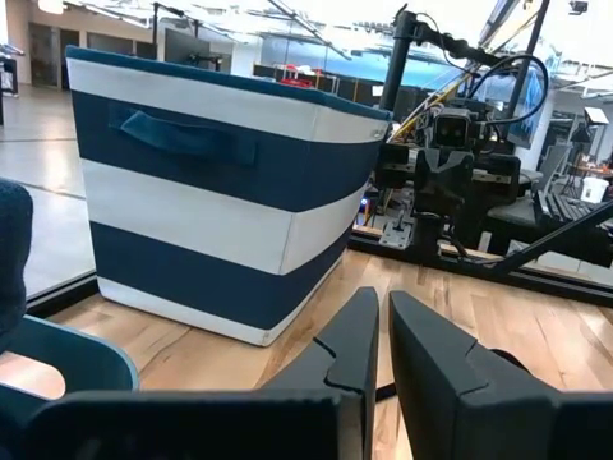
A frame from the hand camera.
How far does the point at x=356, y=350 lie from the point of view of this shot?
7.0 cm
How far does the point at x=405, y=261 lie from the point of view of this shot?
63.4 cm
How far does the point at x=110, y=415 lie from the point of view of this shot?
3.7 cm
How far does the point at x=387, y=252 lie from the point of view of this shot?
64.3 cm
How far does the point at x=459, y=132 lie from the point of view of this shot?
49.9 cm
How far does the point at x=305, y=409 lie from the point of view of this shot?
3.5 cm
